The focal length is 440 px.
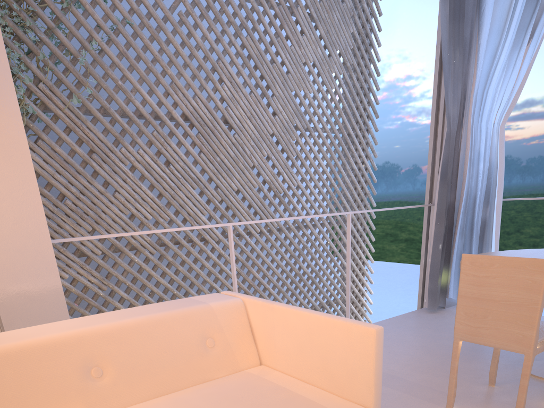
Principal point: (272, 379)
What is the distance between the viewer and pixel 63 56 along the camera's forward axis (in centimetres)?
231

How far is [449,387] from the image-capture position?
117 centimetres

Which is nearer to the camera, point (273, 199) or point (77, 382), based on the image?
point (77, 382)

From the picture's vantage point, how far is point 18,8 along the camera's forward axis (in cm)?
204

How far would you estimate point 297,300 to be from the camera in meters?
4.08

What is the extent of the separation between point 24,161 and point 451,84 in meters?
1.66

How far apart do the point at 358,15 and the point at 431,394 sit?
4083mm

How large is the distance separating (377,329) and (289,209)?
324 cm

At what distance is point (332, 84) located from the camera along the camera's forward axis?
3653 millimetres

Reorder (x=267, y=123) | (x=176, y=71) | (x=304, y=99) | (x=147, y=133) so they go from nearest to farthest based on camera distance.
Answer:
(x=147, y=133) < (x=267, y=123) < (x=304, y=99) < (x=176, y=71)

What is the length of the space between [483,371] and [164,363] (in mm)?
1047

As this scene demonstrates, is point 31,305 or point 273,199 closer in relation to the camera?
point 31,305

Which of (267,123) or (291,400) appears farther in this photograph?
(267,123)

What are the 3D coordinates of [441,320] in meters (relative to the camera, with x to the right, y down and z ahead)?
(0.77, -0.27, 1.98)

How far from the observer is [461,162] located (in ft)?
6.32

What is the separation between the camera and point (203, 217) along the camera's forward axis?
311cm

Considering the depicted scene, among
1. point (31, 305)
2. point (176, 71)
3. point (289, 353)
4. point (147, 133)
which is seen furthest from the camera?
point (176, 71)

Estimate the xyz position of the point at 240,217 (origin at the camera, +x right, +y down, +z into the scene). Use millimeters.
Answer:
(-238, -1241, 3343)

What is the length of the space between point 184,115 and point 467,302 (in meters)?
2.64

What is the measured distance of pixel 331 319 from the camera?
0.79 meters

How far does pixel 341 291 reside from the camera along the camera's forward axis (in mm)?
4409

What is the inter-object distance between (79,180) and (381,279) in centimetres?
888

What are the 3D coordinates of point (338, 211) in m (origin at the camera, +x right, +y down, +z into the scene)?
(0.64, -1.61, 4.18)
